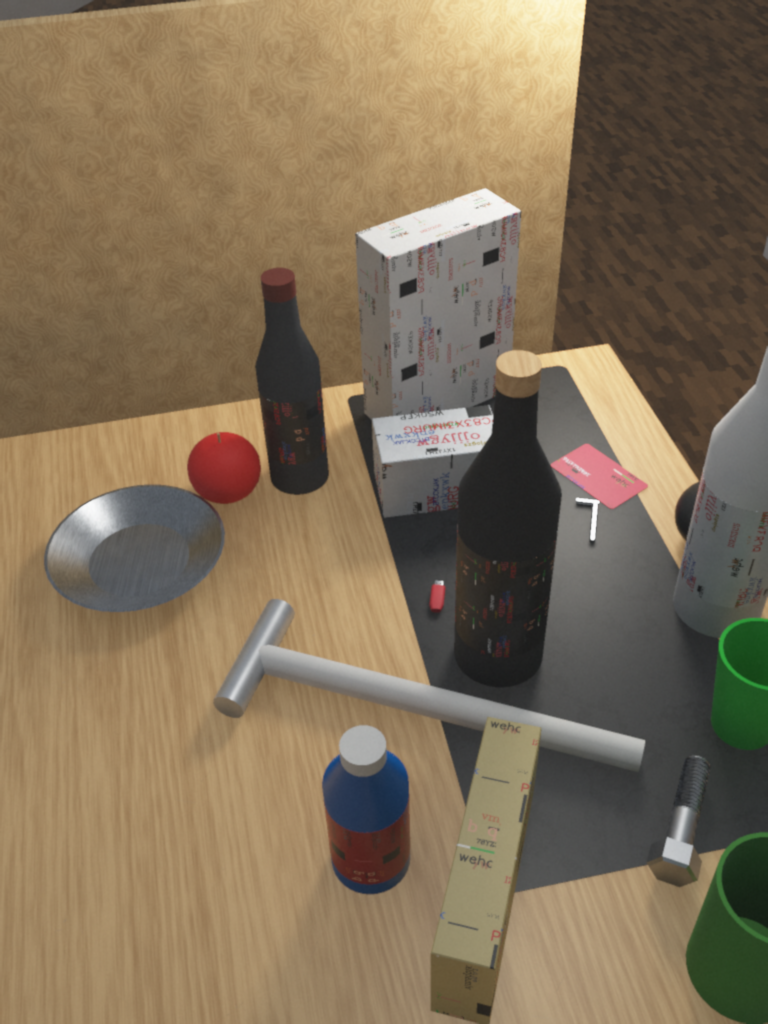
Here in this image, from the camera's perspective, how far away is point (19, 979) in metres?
0.718

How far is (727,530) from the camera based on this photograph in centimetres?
83.4

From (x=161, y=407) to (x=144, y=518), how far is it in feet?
1.304

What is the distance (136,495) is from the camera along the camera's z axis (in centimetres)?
104.1

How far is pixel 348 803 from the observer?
68.6 centimetres

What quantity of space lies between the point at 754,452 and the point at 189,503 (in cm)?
52.5

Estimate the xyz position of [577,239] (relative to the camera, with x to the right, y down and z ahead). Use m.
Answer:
(0.536, -0.754, 2.940)

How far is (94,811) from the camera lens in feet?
2.657

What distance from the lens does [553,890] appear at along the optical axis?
2.472 feet

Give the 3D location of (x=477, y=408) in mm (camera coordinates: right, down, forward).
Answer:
(92, -101, 1040)

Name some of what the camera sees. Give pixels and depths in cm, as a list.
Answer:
- hammer [401,694]: 85.2 cm
- box [484,873]: 67.1 cm

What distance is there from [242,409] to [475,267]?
304 mm

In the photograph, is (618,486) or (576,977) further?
(618,486)

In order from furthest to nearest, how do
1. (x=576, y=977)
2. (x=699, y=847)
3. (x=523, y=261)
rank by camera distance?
(x=523, y=261), (x=699, y=847), (x=576, y=977)

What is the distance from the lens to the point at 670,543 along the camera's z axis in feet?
3.276

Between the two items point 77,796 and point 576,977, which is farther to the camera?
point 77,796

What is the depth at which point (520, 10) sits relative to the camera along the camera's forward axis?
1153mm

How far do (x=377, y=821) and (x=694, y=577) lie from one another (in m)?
0.362
